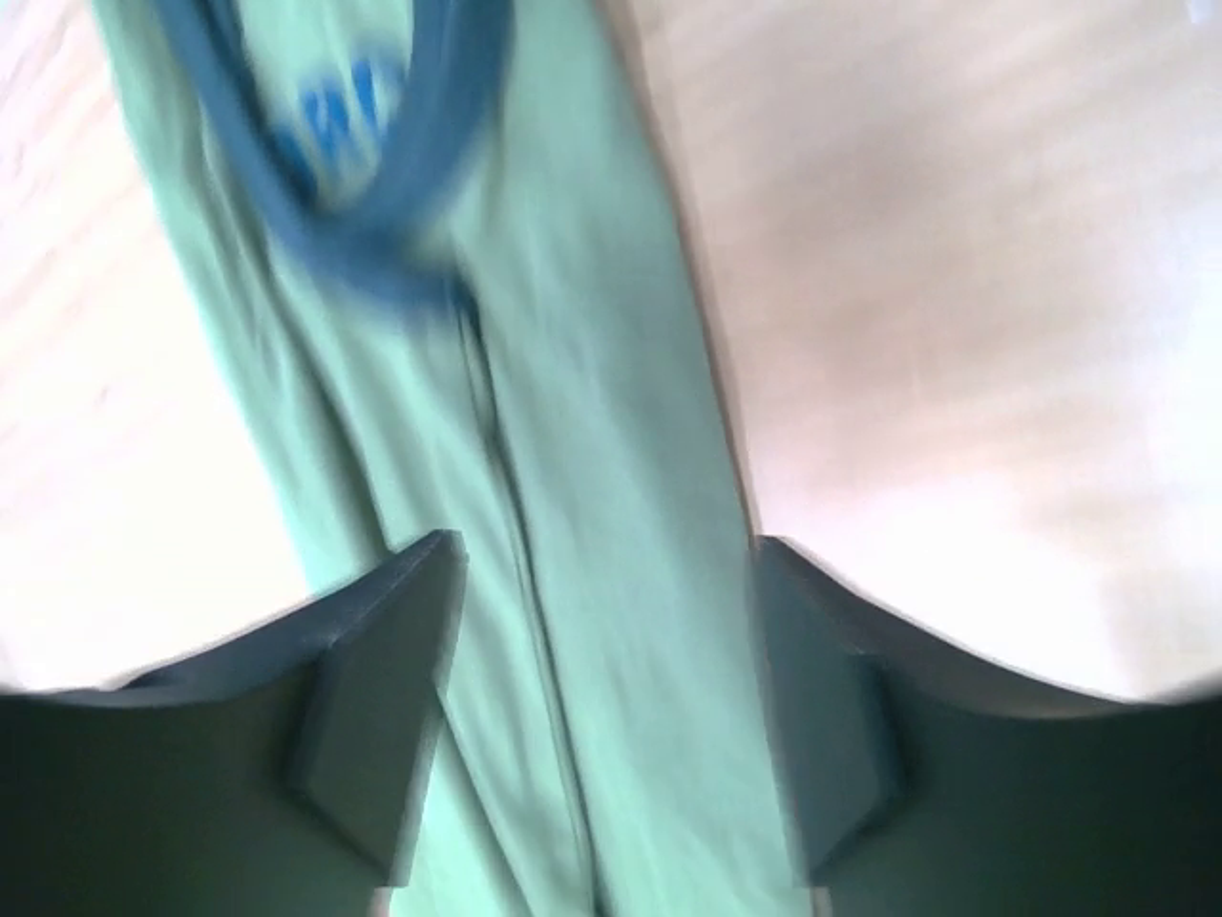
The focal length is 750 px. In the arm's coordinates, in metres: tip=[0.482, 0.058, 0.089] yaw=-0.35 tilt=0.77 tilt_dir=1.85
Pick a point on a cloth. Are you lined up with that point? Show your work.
Cloth: pixel (548, 428)
Spot straight below the gripper: (728, 463)
Gap right in the image ~ -0.060 m
Gap up in the image ~ 0.002 m
Image right, in the arm's axes = (cos(yaw), sin(yaw)) = (cos(-0.35), sin(-0.35)) = (0.939, -0.343)
Image up, in the arm's axes = (-sin(yaw), cos(yaw)) = (0.343, 0.939)
Move = gap right * image right + gap up * image up = -0.060 * (0.939, -0.343) + 0.002 * (0.343, 0.939) = (-0.056, 0.022) m
Target = tip + move = (0.482, 0.058) + (-0.056, 0.022) = (0.426, 0.080) m
Distance to move = sqrt((-0.056)**2 + 0.022**2) = 0.060 m
Lined up (within 0.02 m)? 0.060 >= 0.02, so no
